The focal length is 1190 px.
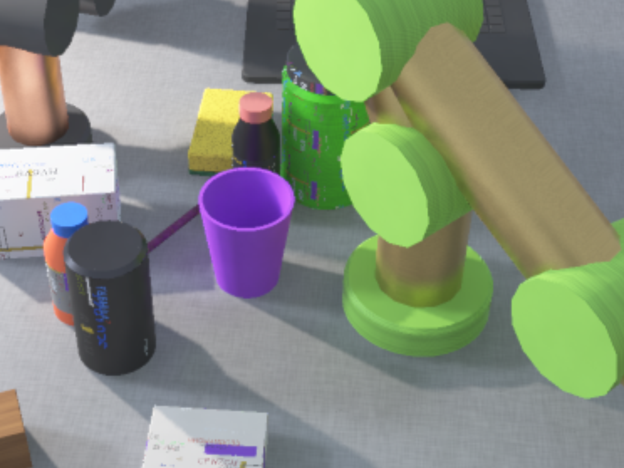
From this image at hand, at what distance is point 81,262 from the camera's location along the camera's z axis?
917 mm

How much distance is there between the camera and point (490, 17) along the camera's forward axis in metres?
1.383

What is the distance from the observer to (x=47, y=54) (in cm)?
107.4

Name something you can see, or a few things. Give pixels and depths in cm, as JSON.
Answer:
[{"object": "can", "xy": [111, 297], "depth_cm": 92.6}, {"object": "box", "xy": [32, 190], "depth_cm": 105.1}, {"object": "cup", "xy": [247, 250], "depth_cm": 101.0}]

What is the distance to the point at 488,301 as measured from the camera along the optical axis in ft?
3.359

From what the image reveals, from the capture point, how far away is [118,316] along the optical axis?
0.941 m

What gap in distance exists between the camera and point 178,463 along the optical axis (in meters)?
0.900

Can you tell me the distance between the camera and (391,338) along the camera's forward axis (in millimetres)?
1005

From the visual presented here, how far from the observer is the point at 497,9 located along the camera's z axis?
1.397m

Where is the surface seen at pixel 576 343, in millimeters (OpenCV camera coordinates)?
(191, 79, 871)
